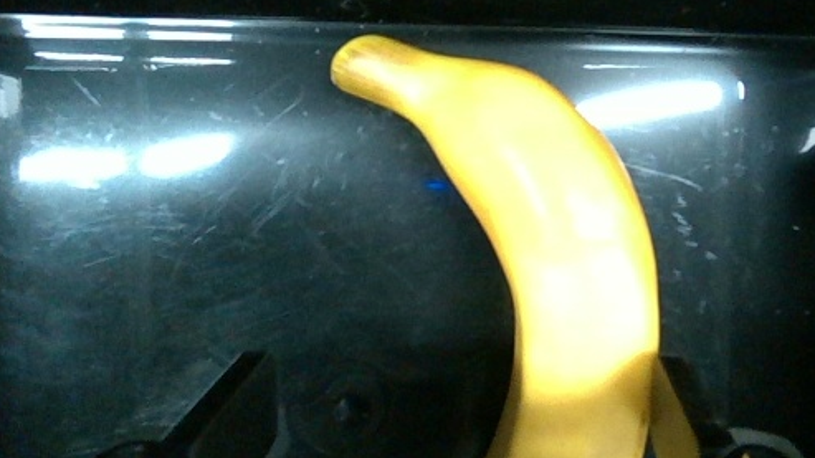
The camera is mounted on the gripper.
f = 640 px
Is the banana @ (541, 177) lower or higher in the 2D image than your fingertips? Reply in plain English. In the 2D image, the banana @ (541, 177) appears higher than the fingertips.
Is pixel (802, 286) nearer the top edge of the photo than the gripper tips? Yes.
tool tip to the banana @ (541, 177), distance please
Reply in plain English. That's about 2.4 in.
